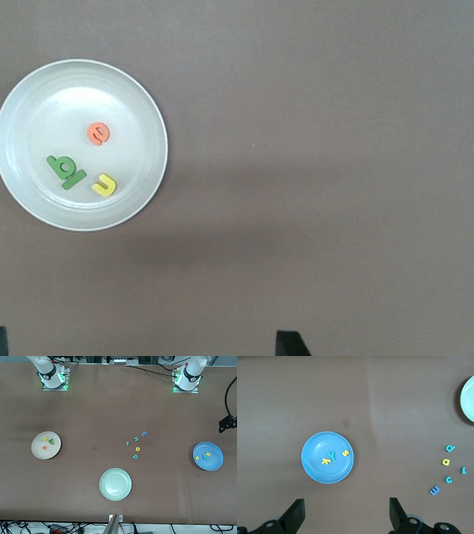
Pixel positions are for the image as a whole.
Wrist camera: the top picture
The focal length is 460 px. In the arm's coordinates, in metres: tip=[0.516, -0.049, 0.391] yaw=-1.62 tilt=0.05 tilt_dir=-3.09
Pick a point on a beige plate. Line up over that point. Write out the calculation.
Beige plate: at (32, 113)
Where the gripper would land: (161, 172)
Gap right in the picture ≈ -0.151 m
Gap up in the picture ≈ 0.069 m
Picture right, in the arm's axes = (cos(yaw), sin(yaw)) = (cos(-1.62), sin(-1.62)) = (-0.049, -0.999)
Picture up, in the arm's axes = (-sin(yaw), cos(yaw)) = (0.999, -0.049)
Move = gap right × picture right + gap up × picture up = -0.151 × (-0.049, -0.999) + 0.069 × (0.999, -0.049) = (0.076, 0.147) m
Goal = tip + move = (0.516, -0.049) + (0.076, 0.147) = (0.592, 0.098) m
Length of the move = √(0.076² + 0.147²) = 0.165 m
Lined up before moving (within 0.02 m)? 0.165 ≥ 0.02, so no
